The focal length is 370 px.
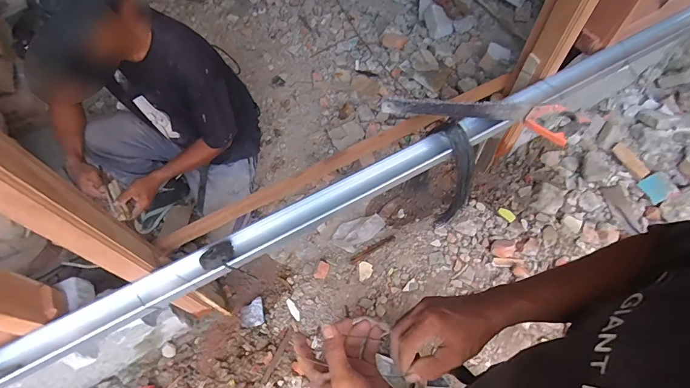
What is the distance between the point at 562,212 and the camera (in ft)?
4.600

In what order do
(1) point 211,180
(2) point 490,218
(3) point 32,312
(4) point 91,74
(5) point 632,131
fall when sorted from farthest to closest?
(5) point 632,131 → (2) point 490,218 → (1) point 211,180 → (4) point 91,74 → (3) point 32,312

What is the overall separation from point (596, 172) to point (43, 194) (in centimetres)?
169.6

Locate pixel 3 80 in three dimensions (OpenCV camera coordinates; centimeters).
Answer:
(-119.0, -39.7, 129.2)

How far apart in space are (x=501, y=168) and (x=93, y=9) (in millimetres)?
1430

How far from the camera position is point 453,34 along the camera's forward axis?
188.5 centimetres

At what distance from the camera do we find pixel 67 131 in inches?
40.64

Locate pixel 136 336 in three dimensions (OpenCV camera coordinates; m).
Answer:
(-0.608, 0.416, 1.078)

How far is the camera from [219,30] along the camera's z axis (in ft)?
6.846

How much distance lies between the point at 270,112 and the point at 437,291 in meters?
1.066

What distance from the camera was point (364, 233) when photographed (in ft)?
4.605

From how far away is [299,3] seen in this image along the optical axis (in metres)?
2.107

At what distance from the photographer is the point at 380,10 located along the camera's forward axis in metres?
2.032

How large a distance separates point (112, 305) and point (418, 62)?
148.2 cm

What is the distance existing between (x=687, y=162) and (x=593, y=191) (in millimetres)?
438

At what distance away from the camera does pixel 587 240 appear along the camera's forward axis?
1359 mm

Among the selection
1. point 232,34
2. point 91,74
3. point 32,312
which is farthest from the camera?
point 232,34

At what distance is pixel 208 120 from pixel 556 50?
3.373 ft

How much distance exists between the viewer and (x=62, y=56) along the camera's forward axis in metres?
0.812

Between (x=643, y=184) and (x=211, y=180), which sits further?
(x=643, y=184)

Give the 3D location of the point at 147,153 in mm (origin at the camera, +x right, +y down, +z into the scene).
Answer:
(-645, -131, 1206)

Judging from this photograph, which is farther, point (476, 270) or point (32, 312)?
point (476, 270)

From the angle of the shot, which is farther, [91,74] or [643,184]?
[643,184]
